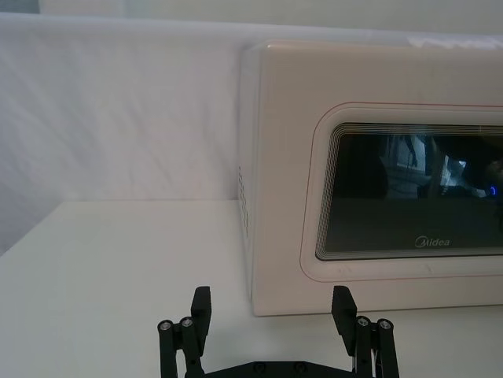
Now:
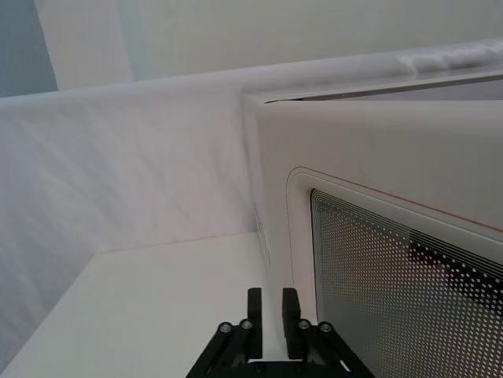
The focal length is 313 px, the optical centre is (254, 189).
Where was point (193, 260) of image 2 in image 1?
[167, 219]
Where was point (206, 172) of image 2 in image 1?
[192, 130]
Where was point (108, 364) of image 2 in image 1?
[60, 311]
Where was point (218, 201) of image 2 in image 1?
[201, 162]
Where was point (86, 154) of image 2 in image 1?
[64, 91]
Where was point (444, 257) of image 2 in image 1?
moved
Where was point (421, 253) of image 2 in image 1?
moved
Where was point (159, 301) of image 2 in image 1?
[126, 255]
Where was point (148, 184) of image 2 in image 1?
[128, 134]
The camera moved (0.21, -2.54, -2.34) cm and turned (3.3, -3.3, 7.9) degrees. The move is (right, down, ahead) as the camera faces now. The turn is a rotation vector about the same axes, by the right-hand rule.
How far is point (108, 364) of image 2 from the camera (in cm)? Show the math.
Same point in image 1: (60, 311)
Lens distortion: small
With the camera's turn undone = (60, 311) rotated by (-3.3, 3.3, -7.9) degrees = (99, 352)
Parallax in y = 352 − 364 = -12 px
Pixels from centre = 352 − 189 = 163 px
Depth = (focal length × move down − pixels from centre × move ahead) ÷ parallax = (313 × (-2.54) − 163 × (-2.34)) ÷ (-12) = (-795.02 − (-381.42)) ÷ (-12) = -413.6 ÷ (-12) = 34.5 cm
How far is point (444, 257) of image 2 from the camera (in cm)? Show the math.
Same point in image 1: it moved, so can't triangulate
Depth ≈ 13.0 cm
